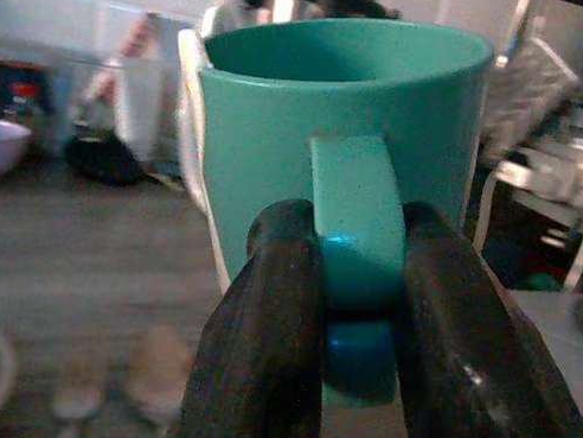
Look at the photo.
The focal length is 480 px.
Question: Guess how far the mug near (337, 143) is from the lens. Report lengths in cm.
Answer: 9.3 centimetres.

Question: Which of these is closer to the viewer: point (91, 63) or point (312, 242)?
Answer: Point (312, 242).

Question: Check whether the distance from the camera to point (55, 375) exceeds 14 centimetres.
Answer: Yes.

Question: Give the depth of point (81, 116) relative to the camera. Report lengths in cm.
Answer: 69.2 centimetres.

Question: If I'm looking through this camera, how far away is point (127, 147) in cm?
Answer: 68.3 centimetres.

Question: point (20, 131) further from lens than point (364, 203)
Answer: Yes.

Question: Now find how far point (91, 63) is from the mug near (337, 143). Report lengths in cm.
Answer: 72.7 centimetres.

